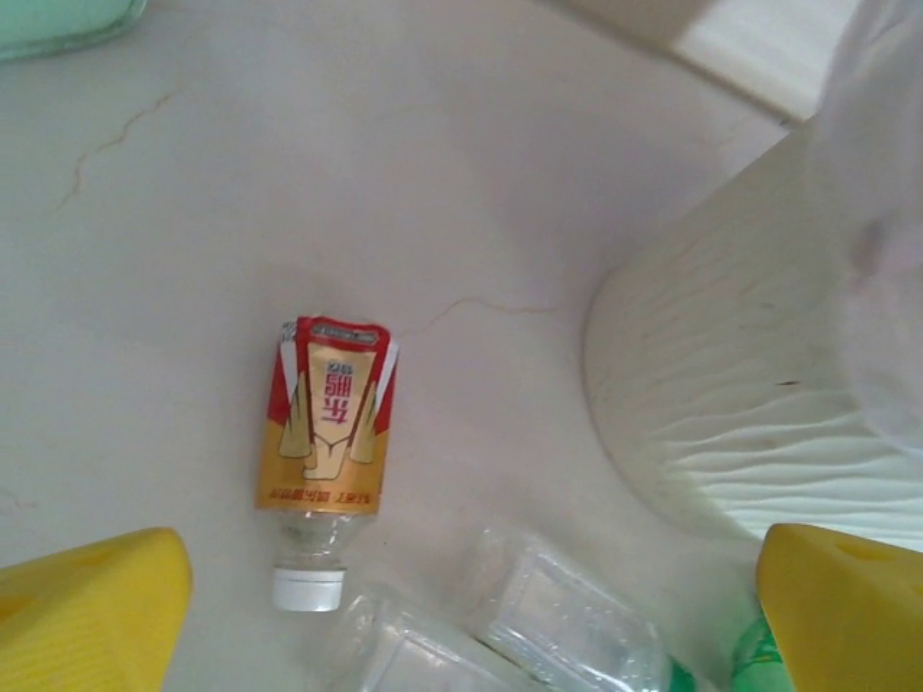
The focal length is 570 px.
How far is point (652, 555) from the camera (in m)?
0.363
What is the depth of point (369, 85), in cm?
38.5
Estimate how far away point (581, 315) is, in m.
0.397
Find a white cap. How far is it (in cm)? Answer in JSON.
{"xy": [299, 590], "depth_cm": 24.4}
